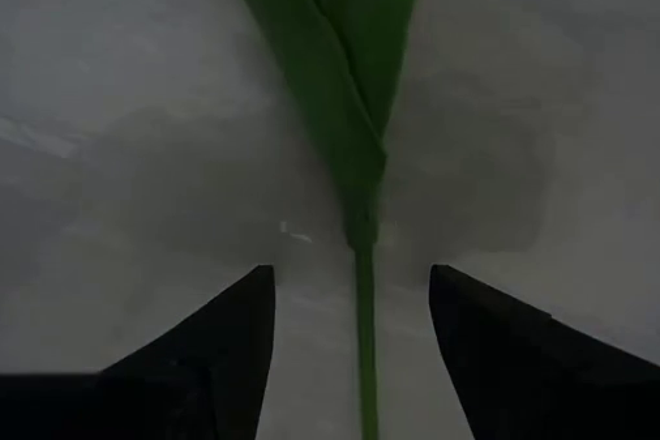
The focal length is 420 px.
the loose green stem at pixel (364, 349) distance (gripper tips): 28 mm
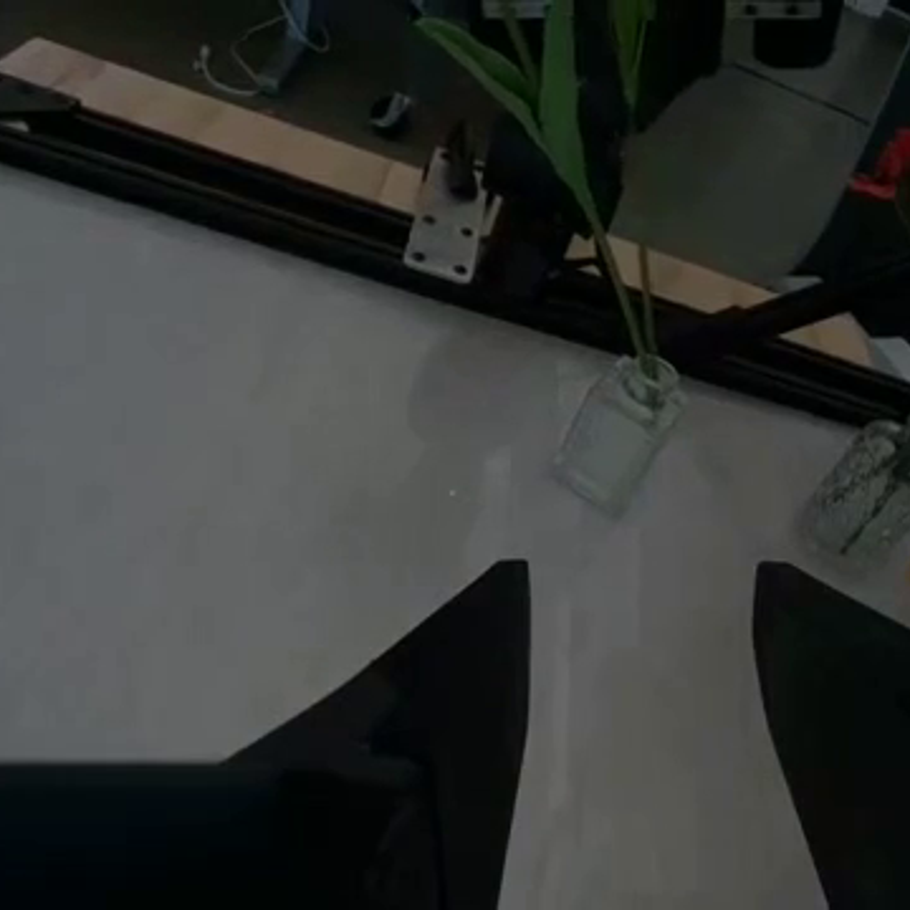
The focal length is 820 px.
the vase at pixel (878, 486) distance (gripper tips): 447 mm
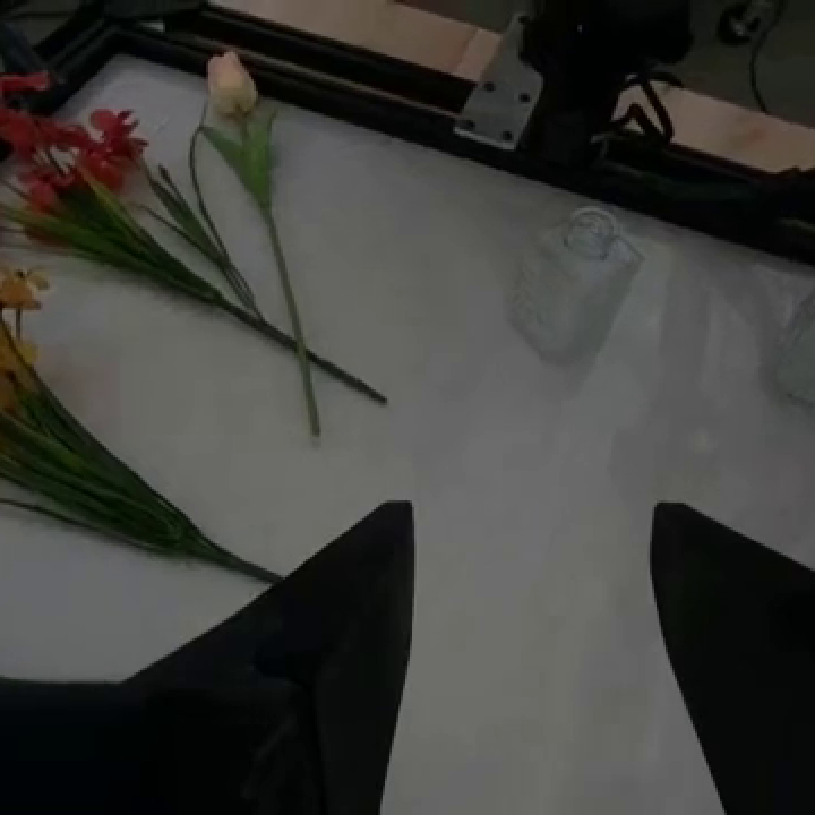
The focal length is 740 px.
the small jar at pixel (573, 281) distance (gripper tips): 338 mm
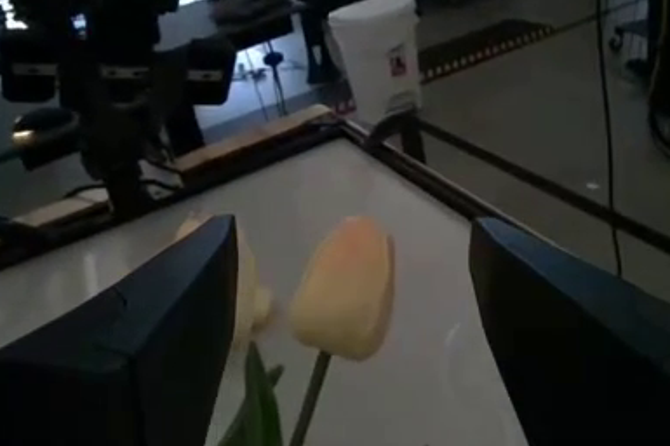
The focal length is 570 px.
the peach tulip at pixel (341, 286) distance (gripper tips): 75 mm
